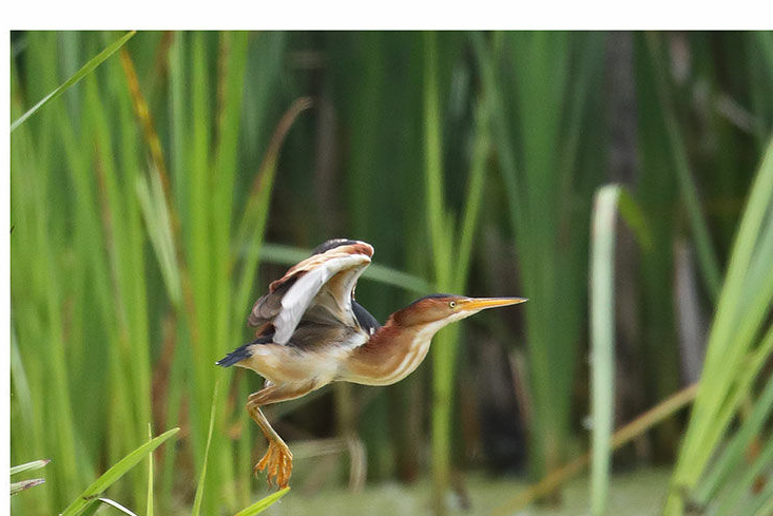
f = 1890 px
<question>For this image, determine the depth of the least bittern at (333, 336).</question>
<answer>54.1 in</answer>
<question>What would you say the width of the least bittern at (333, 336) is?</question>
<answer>3.7 in</answer>
